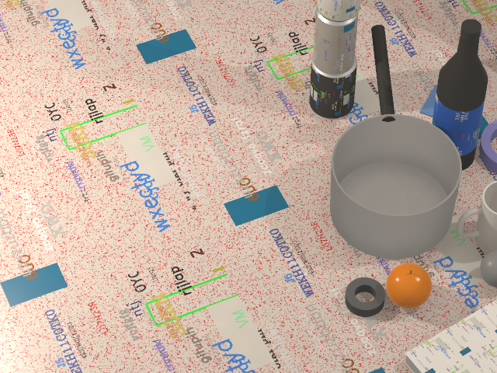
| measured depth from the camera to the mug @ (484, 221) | 2.57 metres |
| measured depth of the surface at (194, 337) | 2.52 metres |
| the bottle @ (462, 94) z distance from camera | 2.57 metres |
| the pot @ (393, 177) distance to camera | 2.71 metres |
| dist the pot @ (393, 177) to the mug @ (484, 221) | 0.20 metres |
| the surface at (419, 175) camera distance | 2.71 metres |
